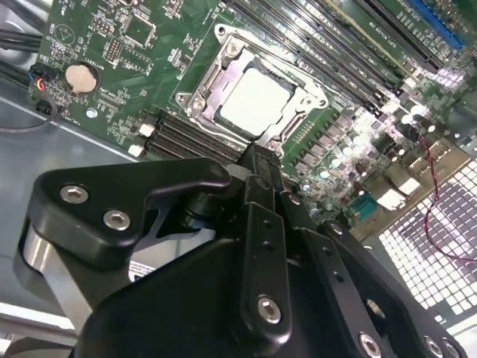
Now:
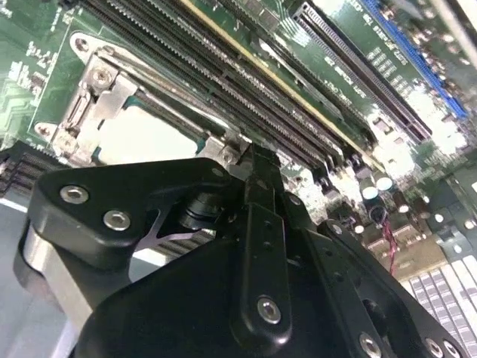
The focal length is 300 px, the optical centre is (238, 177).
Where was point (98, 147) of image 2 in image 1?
[220, 105]
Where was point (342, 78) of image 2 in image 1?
[380, 36]
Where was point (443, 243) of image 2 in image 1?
[465, 147]
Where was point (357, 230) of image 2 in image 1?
[400, 153]
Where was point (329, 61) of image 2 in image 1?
[372, 25]
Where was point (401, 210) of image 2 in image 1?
[430, 130]
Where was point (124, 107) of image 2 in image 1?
[244, 71]
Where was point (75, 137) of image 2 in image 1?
[205, 99]
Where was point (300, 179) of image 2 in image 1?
[355, 117]
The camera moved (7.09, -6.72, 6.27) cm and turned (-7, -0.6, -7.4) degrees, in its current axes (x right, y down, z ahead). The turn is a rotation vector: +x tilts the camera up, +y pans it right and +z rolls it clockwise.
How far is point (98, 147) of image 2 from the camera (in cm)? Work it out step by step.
Same point in image 1: (220, 105)
Lens distortion: small
Without the rotation = (220, 105) rotated by (7, 0.6, 7.4) degrees = (235, 63)
Shift in x = 235 - 98 = 137 px
Pixels from centre = 235 - 238 = -3 px
Depth = (focal length * move right - pixels from centre * move ahead) / shift = (300 * 7.09 - (-3) * 6.27) / 137 = (2127 - (-18.81)) / 137 = 2145.81 / 137 = 15.7 cm
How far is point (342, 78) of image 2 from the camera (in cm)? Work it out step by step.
Same point in image 1: (380, 36)
Lens distortion: small
Without the rotation = (380, 36) rotated by (7, 0.6, 7.4) degrees = (414, 9)
Shift in x = 414 - 342 = 72 px
Pixels from centre = 414 - 238 = 176 px
Depth = (focal length * move right - pixels from centre * move ahead) / shift = (300 * 7.09 - 176 * 6.27) / 72 = (2127 - 1103.52) / 72 = 1023.48 / 72 = 14.2 cm
